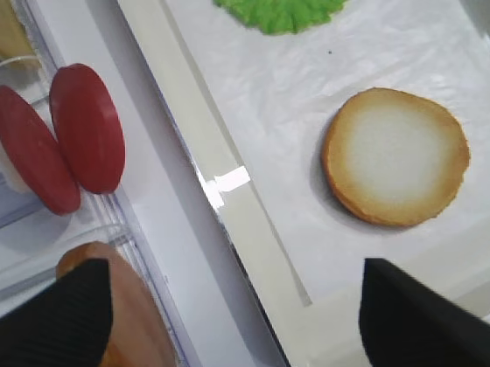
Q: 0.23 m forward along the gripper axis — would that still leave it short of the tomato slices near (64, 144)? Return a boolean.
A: false
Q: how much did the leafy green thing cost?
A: can't tell from the photo
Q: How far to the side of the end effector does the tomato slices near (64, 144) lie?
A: left by 0.113 m
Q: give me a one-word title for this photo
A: sandwich
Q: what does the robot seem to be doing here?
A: it looks like it's putting together a burger or sandwich from separate ingredients.
